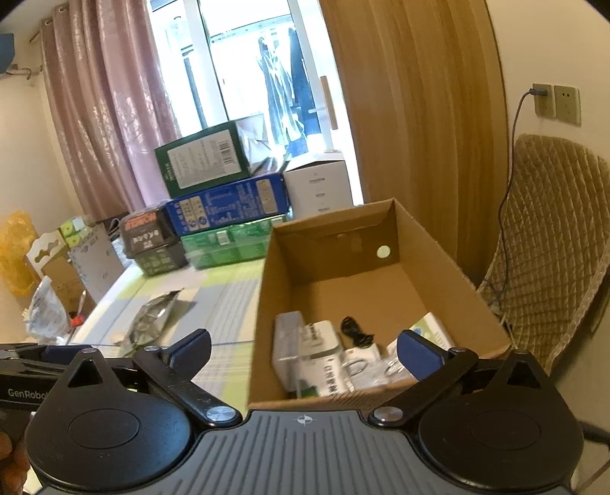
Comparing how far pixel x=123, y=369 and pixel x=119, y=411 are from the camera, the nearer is pixel x=119, y=411.
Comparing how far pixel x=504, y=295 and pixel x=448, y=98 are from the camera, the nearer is pixel x=448, y=98.
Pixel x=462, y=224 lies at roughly 0.798m from the camera.
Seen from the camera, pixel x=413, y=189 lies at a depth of 0.746m.
